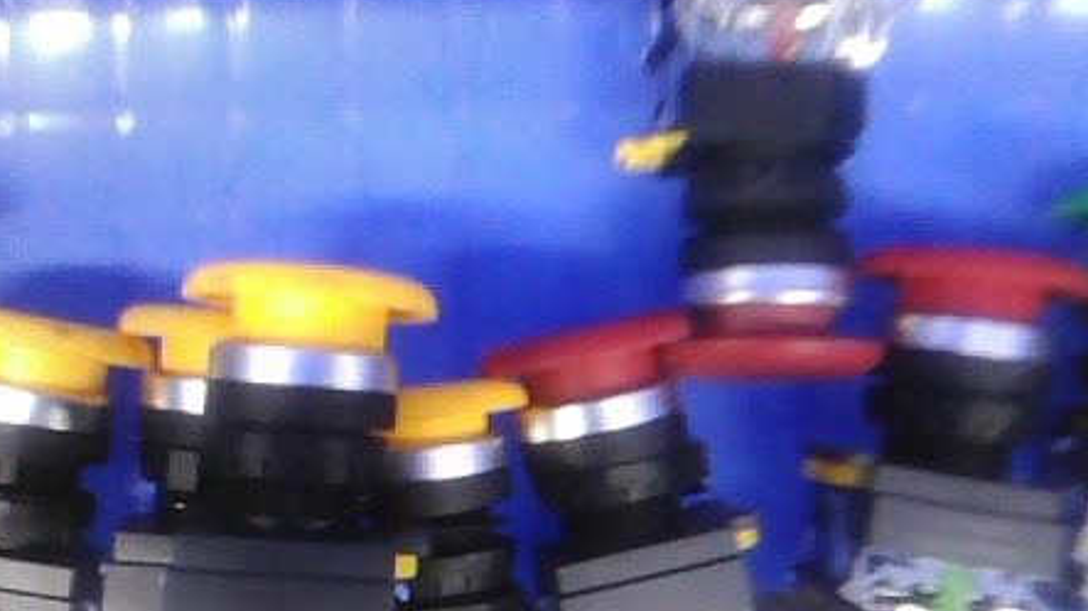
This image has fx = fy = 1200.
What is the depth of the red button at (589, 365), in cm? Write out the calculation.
Actual span ~ 1.2 cm
Edges: (582, 331), (596, 398)
Span in pixels = sqrt((596 - 582)**2 + (398 - 331)**2) = 68 px
Depth = focal length * actual span / span in pixels = 1200 * 1.2 / 68 = 21.2 cm
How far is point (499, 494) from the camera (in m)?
0.20
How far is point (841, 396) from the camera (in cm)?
23.0
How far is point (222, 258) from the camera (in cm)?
22.8
